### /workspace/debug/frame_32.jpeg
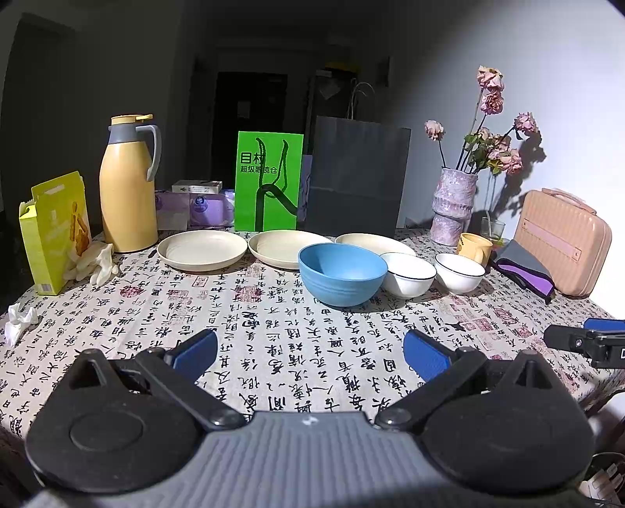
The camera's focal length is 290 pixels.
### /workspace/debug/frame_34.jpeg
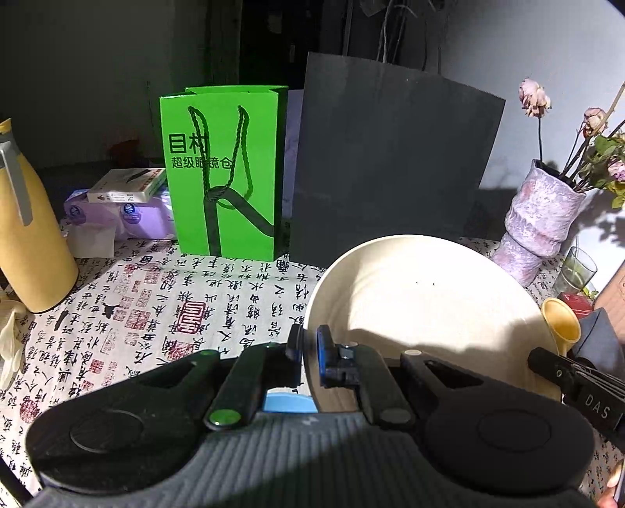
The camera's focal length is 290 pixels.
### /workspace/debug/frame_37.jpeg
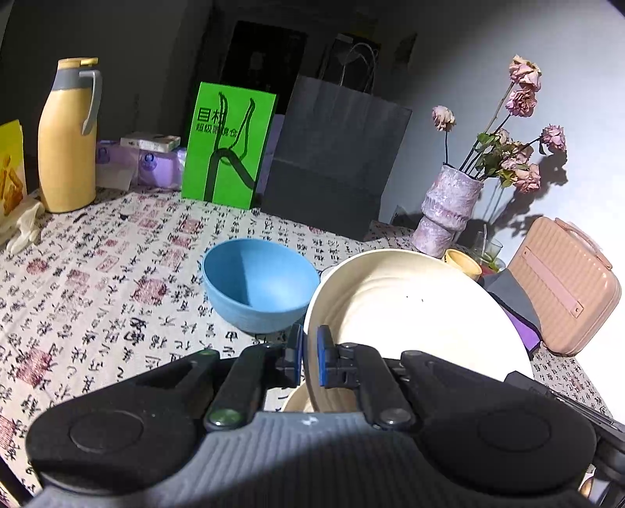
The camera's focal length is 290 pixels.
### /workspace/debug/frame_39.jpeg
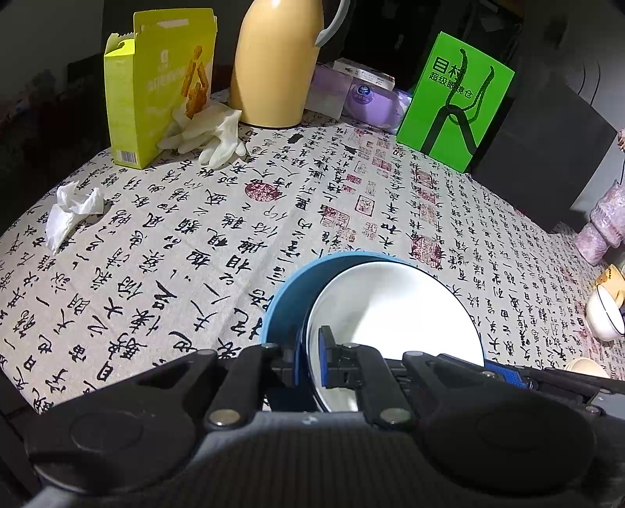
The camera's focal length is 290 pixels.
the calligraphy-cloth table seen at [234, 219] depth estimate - 30.0 centimetres
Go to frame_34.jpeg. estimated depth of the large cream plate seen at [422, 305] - 22.0 centimetres
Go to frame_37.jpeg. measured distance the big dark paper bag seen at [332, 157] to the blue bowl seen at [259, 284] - 33.8 centimetres
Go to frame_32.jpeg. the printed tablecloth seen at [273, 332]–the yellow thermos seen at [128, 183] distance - 45.7 centimetres
